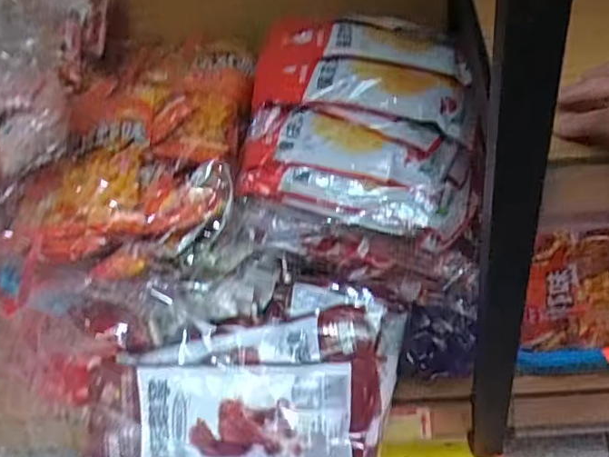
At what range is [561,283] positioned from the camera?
0.554 metres

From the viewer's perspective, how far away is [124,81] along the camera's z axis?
2.095ft

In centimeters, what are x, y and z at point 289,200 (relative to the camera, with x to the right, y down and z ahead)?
(-1.2, -2.5, 54.3)

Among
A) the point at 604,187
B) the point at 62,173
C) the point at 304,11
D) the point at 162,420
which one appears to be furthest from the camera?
the point at 304,11

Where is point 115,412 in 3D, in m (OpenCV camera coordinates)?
(-0.151, 0.149, 0.514)

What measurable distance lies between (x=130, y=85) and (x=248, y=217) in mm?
188

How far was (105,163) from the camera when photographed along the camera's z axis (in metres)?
0.565

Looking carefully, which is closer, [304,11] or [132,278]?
[132,278]

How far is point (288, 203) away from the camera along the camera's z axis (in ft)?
1.787

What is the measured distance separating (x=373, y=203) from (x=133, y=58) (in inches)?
11.98

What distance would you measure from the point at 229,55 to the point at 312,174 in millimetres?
167

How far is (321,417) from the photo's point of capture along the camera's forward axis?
1.646 ft

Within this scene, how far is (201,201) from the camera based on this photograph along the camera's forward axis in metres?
0.551

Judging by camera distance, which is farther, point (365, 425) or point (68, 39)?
point (68, 39)

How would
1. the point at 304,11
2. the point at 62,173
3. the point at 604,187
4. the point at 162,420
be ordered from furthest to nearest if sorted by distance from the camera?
the point at 304,11 → the point at 62,173 → the point at 162,420 → the point at 604,187

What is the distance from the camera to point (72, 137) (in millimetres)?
591

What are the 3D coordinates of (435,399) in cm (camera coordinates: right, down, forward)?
(12.9, 16.8, 59.4)

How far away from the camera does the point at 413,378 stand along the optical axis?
1.925ft

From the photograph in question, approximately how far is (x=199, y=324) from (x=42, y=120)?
0.209 metres

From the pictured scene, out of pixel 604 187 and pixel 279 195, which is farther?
pixel 279 195

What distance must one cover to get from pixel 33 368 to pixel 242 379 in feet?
1.061

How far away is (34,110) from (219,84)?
157 mm

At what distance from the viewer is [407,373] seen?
1.922 feet
